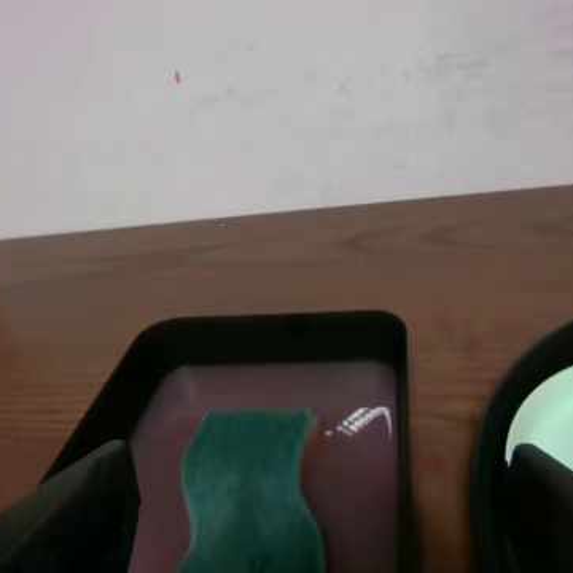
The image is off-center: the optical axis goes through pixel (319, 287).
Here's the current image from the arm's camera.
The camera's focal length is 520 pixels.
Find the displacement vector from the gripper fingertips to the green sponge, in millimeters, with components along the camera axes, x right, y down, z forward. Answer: (-32, 76, 149)
